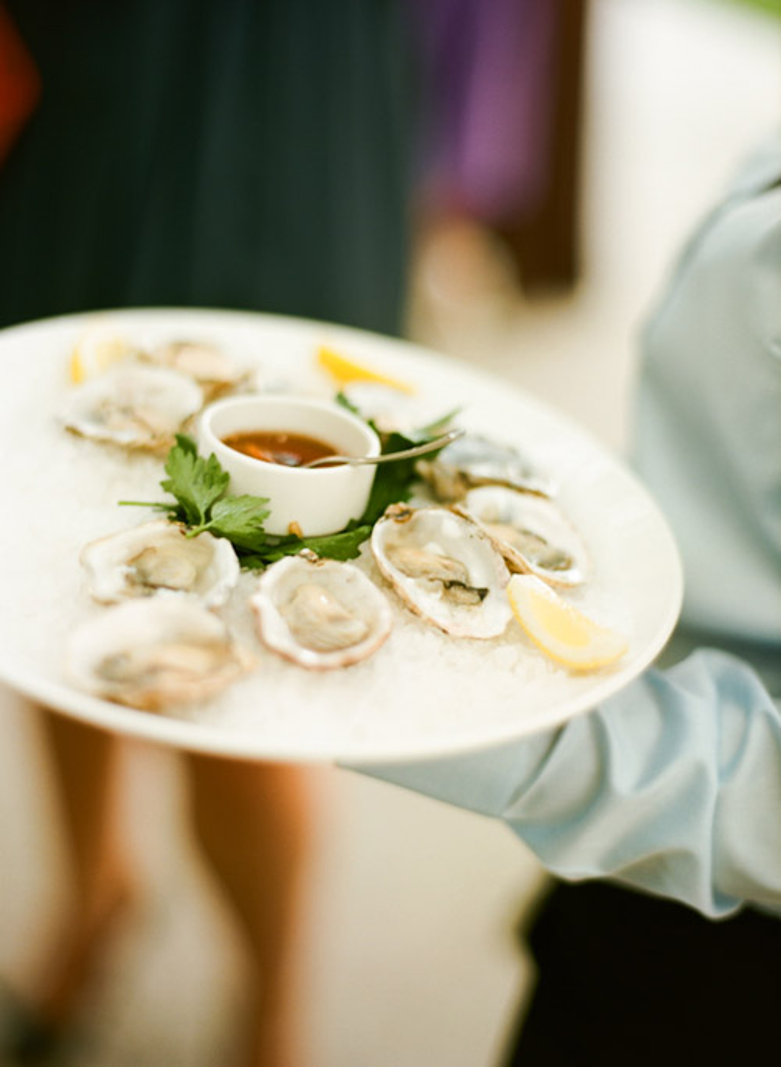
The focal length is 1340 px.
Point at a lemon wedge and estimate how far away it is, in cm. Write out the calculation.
Location: (563, 627)
Endpoints: (508, 588), (611, 663)
Apparent size = √((611 − 508)² + (663 − 588)²) = 127 px
Actual size ≈ 5.4 cm
Distance = focal length × actual size ÷ apparent size = 1340 × 5.4 ÷ 127 = 57.0 cm
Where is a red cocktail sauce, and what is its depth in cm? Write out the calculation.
Location: (278, 447)
Endpoints: (222, 439), (335, 453)
Apparent size = √((335 − 222)² + (453 − 439)²) = 114 px
Actual size ≈ 5.6 cm
Distance = focal length × actual size ÷ apparent size = 1340 × 5.6 ÷ 114 = 65.8 cm
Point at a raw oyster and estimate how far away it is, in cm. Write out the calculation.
Location: (155, 653)
Endpoints: (66, 656), (247, 653)
Apparent size = √((247 − 66)² + (656 − 653)²) = 181 px
Actual size ≈ 7.1 cm
Distance = focal length × actual size ÷ apparent size = 1340 × 7.1 ÷ 181 = 52.6 cm
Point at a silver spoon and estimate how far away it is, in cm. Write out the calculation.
Location: (389, 453)
Endpoints: (302, 469), (463, 435)
Apparent size = √((463 − 302)² + (469 − 435)²) = 165 px
Actual size ≈ 7.6 cm
Distance = focal length × actual size ÷ apparent size = 1340 × 7.6 ÷ 165 = 61.7 cm
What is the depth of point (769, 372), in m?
0.636
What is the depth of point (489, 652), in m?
0.572
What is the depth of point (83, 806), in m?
0.917
